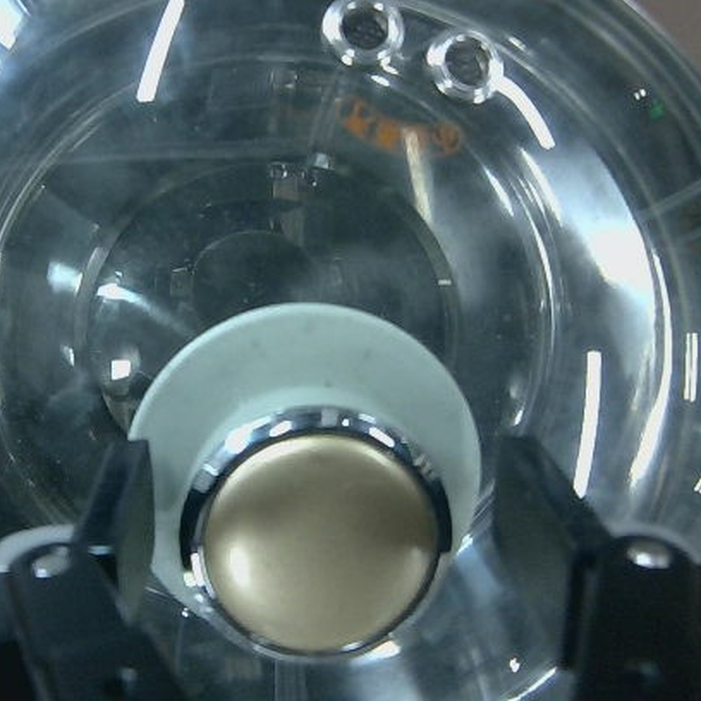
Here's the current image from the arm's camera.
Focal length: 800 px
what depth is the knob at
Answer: Roughly 0.129 m.
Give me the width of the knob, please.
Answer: Roughly 0.037 m.
